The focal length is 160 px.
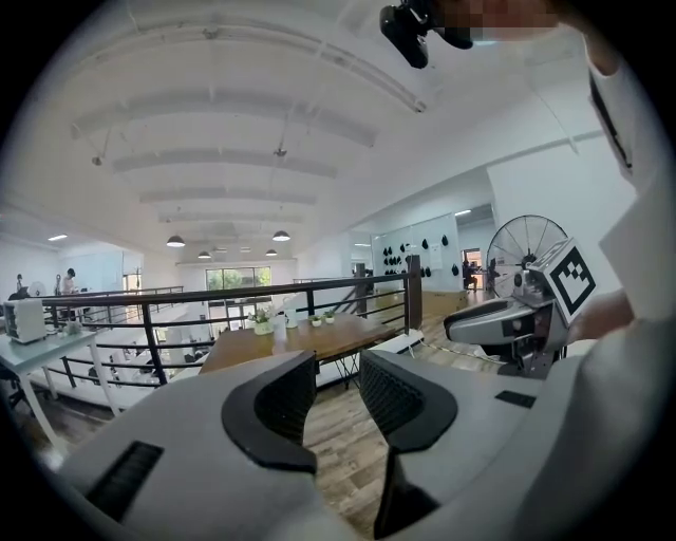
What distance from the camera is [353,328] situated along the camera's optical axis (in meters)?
0.985

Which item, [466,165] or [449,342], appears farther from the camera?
[449,342]

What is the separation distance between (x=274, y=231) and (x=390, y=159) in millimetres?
5229

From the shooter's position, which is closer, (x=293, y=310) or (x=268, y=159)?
(x=293, y=310)

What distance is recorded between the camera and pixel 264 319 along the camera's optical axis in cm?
93.3

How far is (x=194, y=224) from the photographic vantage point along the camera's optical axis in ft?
14.681

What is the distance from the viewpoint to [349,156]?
322.7cm

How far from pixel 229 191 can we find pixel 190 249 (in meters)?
3.348

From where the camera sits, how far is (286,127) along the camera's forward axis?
2210 millimetres

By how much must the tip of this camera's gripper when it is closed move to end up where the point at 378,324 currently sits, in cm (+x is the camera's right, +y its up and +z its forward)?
(25.7, -30.1, 88.9)

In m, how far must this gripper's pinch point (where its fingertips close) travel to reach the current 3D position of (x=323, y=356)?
0.674

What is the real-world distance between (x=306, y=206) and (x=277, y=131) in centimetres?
278.5

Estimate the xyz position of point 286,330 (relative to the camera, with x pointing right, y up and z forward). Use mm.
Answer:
(-348, -401, 1014)

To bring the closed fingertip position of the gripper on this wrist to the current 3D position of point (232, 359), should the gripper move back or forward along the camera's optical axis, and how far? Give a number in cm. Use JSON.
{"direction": "forward", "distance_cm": 48.1}

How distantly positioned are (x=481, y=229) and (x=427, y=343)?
4.976 meters

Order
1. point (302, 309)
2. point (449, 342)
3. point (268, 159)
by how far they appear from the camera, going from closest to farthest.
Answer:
1. point (302, 309)
2. point (449, 342)
3. point (268, 159)

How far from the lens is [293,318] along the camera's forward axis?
1.063 m

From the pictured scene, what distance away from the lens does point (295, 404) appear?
7.8 cm

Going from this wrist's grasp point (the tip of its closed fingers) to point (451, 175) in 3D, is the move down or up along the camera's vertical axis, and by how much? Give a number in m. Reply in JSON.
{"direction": "up", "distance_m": 1.292}

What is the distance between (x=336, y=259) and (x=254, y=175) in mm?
3114

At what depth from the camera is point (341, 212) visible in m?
3.822

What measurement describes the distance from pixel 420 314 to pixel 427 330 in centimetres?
54.4

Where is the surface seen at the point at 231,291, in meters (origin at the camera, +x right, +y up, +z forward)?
(-0.841, -0.159, 1.122)

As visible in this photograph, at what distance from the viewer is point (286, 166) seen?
3275mm

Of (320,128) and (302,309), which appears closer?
(302,309)

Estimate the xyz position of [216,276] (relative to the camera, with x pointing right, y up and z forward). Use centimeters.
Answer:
(-492.9, -21.5, 551.9)

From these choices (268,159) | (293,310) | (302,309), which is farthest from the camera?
(268,159)
